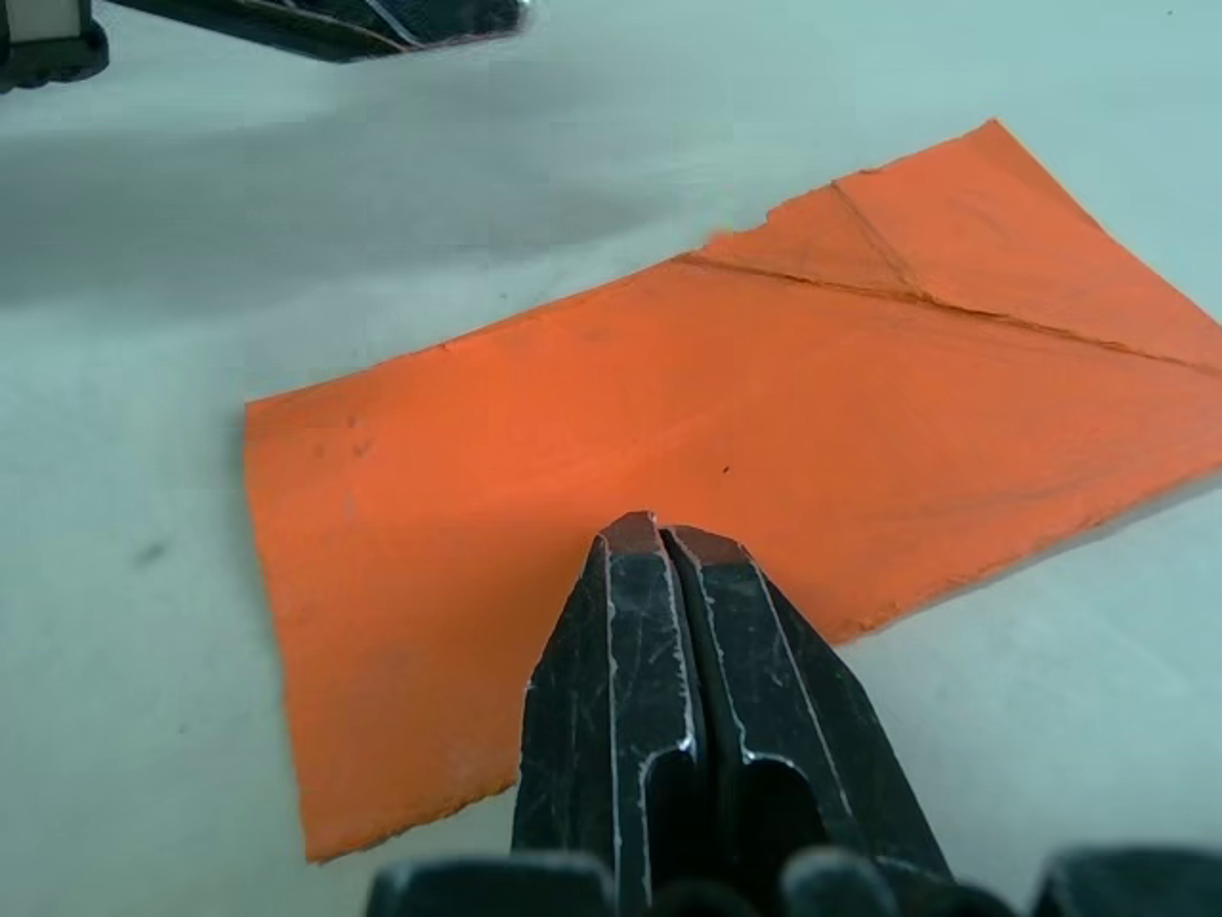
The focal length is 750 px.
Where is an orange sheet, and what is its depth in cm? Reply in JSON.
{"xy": [898, 386], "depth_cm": 12.0}
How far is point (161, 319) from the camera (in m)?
0.143
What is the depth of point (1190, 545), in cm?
11.0
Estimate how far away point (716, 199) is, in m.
0.157
